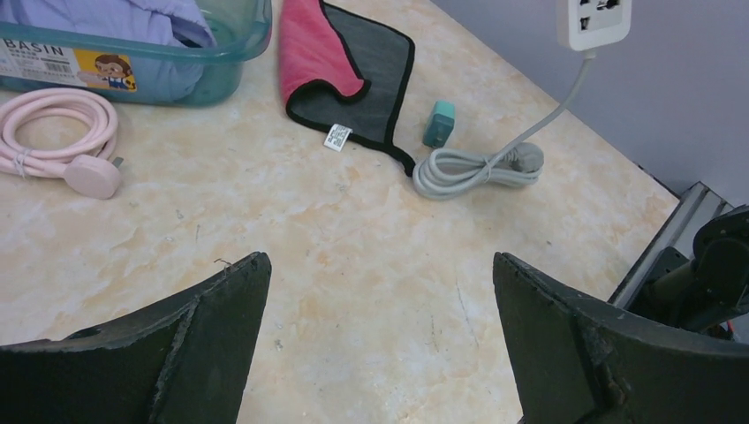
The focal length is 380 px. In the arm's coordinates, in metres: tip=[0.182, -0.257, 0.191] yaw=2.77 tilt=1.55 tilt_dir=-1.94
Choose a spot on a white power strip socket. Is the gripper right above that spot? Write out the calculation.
White power strip socket: at (593, 21)
Going straight down, the gripper lands at: (317, 384)
Offset right in the picture ~ 0.169 m
Offset up in the picture ~ 0.235 m
Picture right, in the arm's axes = (cos(yaw), sin(yaw)) = (cos(2.77), sin(2.77)) = (-0.932, 0.363)
Picture up, in the arm's axes = (-sin(yaw), cos(yaw)) = (-0.363, -0.932)
Move = offset right * picture right + offset up * picture up = 0.169 * (-0.932, 0.363) + 0.235 * (-0.363, -0.932) = (-0.243, -0.158) m
Goal = tip + move = (0.182, -0.257) + (-0.243, -0.158) = (-0.061, -0.415) m
Distance to move = sqrt((-0.243)**2 + (-0.158)**2) = 0.290 m
Lined up (within 0.02 m)? 0.290 >= 0.02, so no
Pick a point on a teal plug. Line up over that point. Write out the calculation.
Teal plug: at (441, 124)
Going straight down, the gripper lands at: (317, 384)
Offset right in the picture ~ 0.109 m
Offset up in the picture ~ 0.288 m
Picture right, in the arm's axes = (cos(yaw), sin(yaw)) = (cos(2.77), sin(2.77)) = (-0.932, 0.363)
Picture up, in the arm's axes = (-sin(yaw), cos(yaw)) = (-0.363, -0.932)
Move = offset right * picture right + offset up * picture up = 0.109 * (-0.932, 0.363) + 0.288 * (-0.363, -0.932) = (-0.206, -0.229) m
Goal = tip + move = (0.182, -0.257) + (-0.206, -0.229) = (-0.024, -0.486) m
Distance to move = sqrt((-0.206)**2 + (-0.229)**2) = 0.308 m
Lined up before the move (within 0.02 m)? 0.308 >= 0.02, so no
